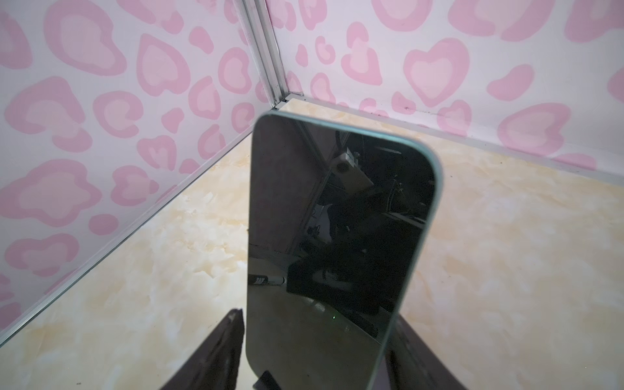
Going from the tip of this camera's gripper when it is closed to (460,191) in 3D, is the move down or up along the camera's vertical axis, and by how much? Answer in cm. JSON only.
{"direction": "up", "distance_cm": 5.5}

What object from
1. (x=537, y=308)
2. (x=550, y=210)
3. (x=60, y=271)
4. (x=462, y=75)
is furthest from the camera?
(x=60, y=271)

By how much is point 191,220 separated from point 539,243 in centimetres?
36.0

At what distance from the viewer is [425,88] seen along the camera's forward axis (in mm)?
287

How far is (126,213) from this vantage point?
13.97 inches

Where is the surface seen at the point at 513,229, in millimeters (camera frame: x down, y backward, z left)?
(28, -195, -183)

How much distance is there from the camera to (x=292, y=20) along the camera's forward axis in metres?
0.354

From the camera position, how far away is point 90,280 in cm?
25.7

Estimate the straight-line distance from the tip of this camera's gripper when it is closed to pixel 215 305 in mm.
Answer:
153

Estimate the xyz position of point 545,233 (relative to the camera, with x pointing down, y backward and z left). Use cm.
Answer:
(3.0, -18.8, -20.4)

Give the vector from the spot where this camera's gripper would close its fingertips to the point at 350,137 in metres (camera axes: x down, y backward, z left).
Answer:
(-0.067, 0.028, -0.012)

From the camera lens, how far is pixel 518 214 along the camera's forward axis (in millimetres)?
202

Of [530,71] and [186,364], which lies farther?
[530,71]

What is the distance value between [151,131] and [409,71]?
385 millimetres

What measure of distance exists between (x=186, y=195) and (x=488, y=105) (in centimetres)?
40.1

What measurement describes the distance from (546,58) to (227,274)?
36.3cm

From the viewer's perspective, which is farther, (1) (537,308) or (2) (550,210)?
(2) (550,210)

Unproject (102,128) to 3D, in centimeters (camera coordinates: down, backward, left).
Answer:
(-8.5, -29.6, 28.1)

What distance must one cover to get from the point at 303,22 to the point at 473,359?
42.4cm

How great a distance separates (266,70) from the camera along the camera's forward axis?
0.425m

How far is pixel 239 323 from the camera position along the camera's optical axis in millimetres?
91

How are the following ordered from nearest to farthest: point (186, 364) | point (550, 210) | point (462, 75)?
point (186, 364) → point (550, 210) → point (462, 75)

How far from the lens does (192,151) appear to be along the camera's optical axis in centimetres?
39.7

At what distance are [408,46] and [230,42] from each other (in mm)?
286

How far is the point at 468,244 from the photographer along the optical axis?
19.5 centimetres

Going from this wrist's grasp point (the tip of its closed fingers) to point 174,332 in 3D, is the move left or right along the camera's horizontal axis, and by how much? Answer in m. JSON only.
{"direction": "left", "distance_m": 0.126}
